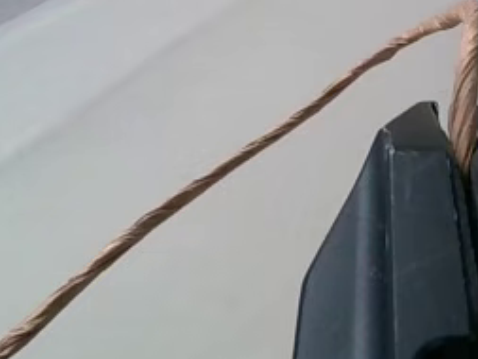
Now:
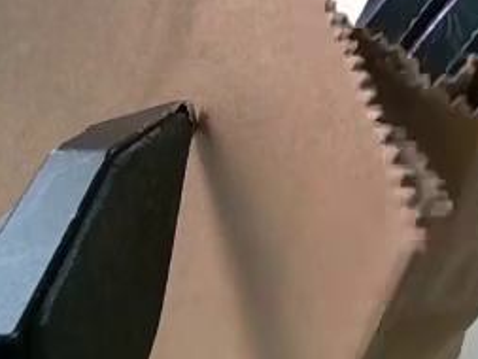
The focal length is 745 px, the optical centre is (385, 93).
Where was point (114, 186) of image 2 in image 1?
on the gripper
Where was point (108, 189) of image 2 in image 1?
on the gripper
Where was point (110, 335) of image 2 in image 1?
on the gripper
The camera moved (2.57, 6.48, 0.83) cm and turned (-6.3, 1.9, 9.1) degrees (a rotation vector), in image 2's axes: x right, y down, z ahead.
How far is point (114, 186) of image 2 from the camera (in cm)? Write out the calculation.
Same point in image 1: it moves with the camera, so can't triangulate
Estimated depth ≈ 7.5 cm
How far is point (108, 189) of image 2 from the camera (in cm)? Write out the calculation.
Same point in image 1: it moves with the camera, so can't triangulate
Estimated depth ≈ 7.3 cm
